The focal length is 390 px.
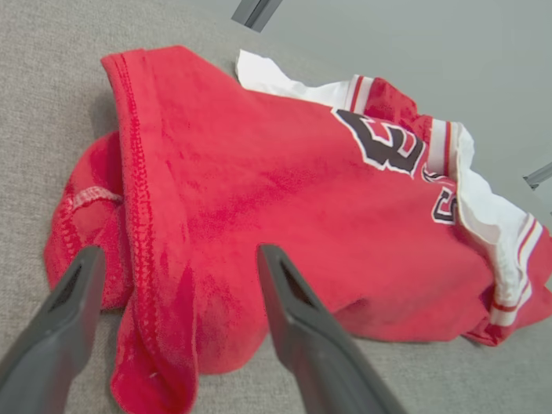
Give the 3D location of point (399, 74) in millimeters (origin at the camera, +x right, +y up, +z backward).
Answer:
(232, 257, -808)

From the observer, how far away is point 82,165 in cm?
13.9

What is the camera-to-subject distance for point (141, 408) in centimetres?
11.5

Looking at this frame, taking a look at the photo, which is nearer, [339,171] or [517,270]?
[339,171]

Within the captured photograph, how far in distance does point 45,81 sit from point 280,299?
158 millimetres

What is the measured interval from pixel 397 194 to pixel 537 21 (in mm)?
751

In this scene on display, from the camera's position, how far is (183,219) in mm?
130

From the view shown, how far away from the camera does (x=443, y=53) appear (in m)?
0.790

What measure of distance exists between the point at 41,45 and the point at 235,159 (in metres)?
0.121

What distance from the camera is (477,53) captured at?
31.72 inches

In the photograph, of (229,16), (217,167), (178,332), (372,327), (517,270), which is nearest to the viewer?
(178,332)

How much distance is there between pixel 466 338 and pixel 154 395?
0.218 m

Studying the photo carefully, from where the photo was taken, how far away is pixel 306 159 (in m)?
0.188

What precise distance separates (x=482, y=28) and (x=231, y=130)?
75.5cm

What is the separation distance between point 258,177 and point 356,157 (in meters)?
0.062

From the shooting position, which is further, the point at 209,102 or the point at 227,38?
the point at 227,38

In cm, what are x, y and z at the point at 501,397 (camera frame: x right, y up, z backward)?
(13.6, -11.7, -26.8)

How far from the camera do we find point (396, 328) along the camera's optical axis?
210mm

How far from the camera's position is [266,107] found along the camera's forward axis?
0.193m

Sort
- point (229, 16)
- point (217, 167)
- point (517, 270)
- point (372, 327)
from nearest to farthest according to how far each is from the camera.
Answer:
point (217, 167), point (372, 327), point (517, 270), point (229, 16)

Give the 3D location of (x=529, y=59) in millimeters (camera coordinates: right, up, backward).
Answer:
(481, 286, -843)

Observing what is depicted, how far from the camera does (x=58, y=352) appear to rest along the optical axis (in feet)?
0.213

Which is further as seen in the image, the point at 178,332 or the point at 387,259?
the point at 387,259
